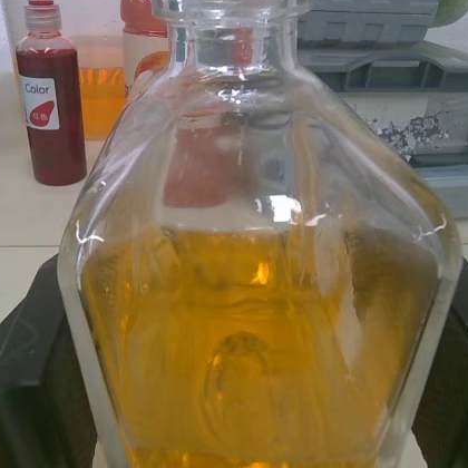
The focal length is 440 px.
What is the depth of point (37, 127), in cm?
29.3
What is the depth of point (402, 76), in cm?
25.4
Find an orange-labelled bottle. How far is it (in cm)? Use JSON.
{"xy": [145, 41], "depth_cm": 25.2}
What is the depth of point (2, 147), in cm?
36.5
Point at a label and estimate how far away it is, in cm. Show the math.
Position in the image: (38, 89)
Edges: (37, 78), (43, 129)
Size in pixels = sqrt((43 - 37)^2 + (129 - 78)^2) = 51 px
Physical size ≈ 3.3 cm
Distance = focal length * physical size / size in pixels = 440 * 3.3 / 51 = 28.5 cm
